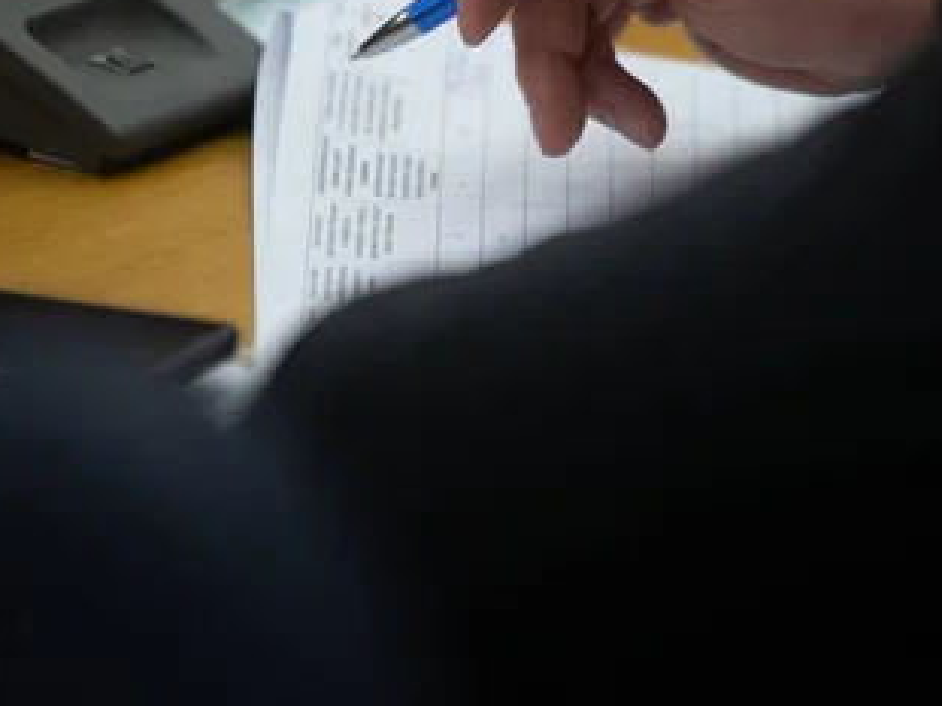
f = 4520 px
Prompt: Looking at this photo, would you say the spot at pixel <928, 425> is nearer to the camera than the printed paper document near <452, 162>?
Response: yep

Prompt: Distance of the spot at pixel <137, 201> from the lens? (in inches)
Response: From the viewpoint of this photo, the spot at pixel <137, 201> is 53.4 inches away.

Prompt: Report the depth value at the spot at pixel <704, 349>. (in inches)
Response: From where the picture was taken, the spot at pixel <704, 349> is about 37.1 inches away.

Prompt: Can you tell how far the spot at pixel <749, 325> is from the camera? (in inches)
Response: Seen from the camera, the spot at pixel <749, 325> lies at a depth of 37.0 inches.

